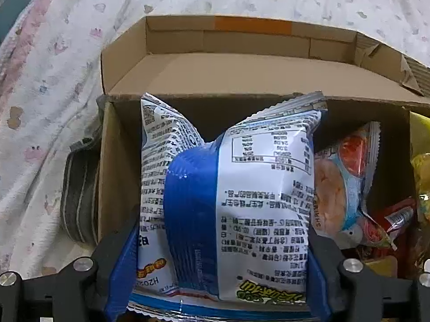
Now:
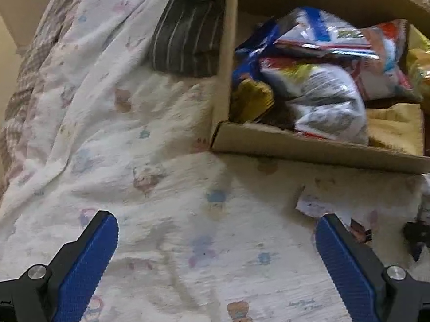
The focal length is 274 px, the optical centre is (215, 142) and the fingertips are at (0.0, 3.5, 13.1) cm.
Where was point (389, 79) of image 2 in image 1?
[349, 237]
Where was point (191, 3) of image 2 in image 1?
[94, 158]
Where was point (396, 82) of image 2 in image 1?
[359, 239]
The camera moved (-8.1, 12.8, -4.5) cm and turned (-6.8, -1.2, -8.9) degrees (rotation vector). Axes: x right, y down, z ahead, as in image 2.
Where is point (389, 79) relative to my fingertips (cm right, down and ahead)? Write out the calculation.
Same point in image 1: (349, 237)
Lens distortion: too large to triangulate
Estimated depth ~ 22.9 cm
Right of the camera ~ 17.4 cm
Down from the camera ~ -6.3 cm
From the fingertips = (right, down, depth) - fingertips = (17.4, -6.3, 22.9) - (0.0, 3.5, 13.1) = (17.4, -9.8, 9.8) cm
Is that point where the fingertips would close? no
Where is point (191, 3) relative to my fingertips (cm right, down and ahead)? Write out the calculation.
Same point in image 1: (94, 158)
Lens distortion: too large to triangulate
Estimated depth ~ 28.3 cm
Right of the camera ~ -2.7 cm
Down from the camera ~ -15.8 cm
From the fingertips = (right, down, depth) - fingertips = (-2.7, -15.8, 28.3) - (0.0, 3.5, 13.1) = (-2.7, -19.3, 15.2) cm
Is that point where the fingertips would close? no
